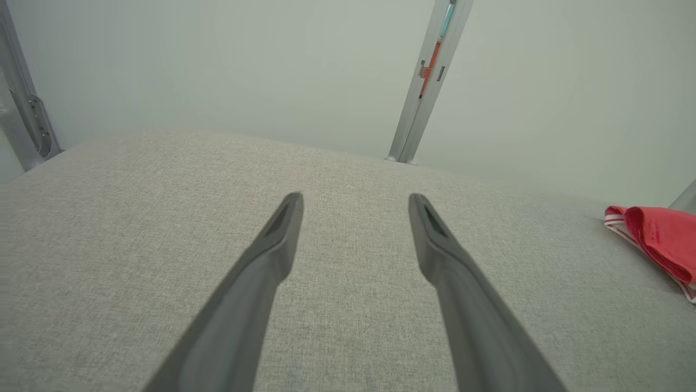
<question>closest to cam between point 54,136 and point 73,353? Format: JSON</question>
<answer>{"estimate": "point 73,353"}</answer>
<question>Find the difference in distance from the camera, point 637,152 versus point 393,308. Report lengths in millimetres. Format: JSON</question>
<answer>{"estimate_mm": 556}</answer>
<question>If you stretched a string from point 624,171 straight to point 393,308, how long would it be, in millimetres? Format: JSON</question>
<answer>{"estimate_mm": 1037}</answer>
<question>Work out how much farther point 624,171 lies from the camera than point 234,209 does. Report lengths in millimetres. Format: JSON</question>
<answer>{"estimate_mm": 535}</answer>
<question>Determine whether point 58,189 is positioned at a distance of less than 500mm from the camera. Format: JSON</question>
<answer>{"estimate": true}</answer>
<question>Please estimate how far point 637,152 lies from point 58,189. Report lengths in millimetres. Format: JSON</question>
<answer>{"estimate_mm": 1286}</answer>
